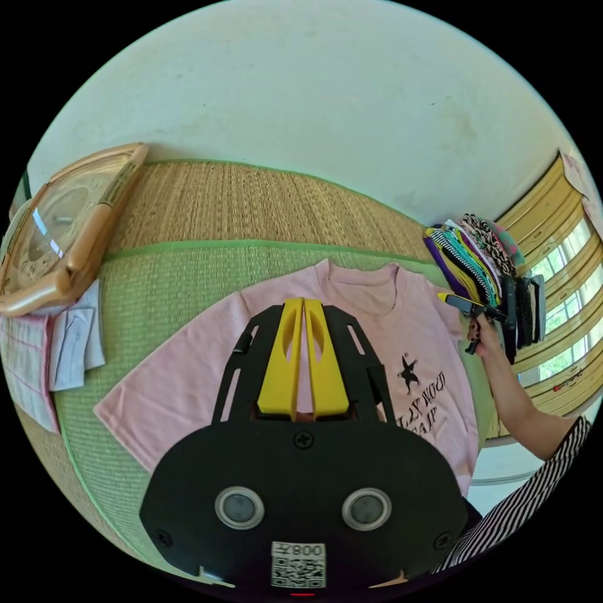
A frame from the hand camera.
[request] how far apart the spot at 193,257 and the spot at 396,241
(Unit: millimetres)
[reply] Around 632 millimetres.
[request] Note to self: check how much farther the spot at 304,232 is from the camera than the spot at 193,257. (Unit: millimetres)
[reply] It's 127 millimetres farther away.
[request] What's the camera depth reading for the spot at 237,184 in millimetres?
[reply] Looks like 356 millimetres.
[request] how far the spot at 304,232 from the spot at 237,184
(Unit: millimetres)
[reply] 215 millimetres
